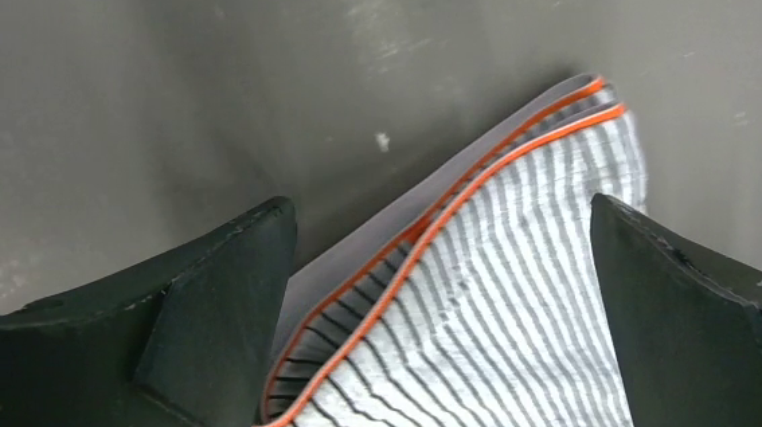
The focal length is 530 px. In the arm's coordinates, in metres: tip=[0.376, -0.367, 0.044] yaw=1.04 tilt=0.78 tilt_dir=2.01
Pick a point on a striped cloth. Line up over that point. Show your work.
Striped cloth: pixel (461, 345)
Going straight down, the gripper lands at: (404, 185)
Error right in the picture ≈ 0.018 m
Error up in the picture ≈ -0.062 m
Picture right, in the arm's axes = (cos(yaw), sin(yaw)) = (cos(1.04), sin(1.04)) = (0.506, 0.862)
Picture up, in the arm's axes = (-sin(yaw), cos(yaw)) = (-0.862, 0.506)
Move = error right · picture right + error up · picture up = 0.018 · (0.506, 0.862) + (-0.062) · (-0.862, 0.506) = (0.063, -0.016) m
Goal = tip + move = (0.376, -0.367) + (0.063, -0.016) = (0.439, -0.383) m
Length of the move = √(0.063² + (-0.016)²) = 0.065 m
Lined up already (within 0.02 m)? 0.065 ≥ 0.02, so no
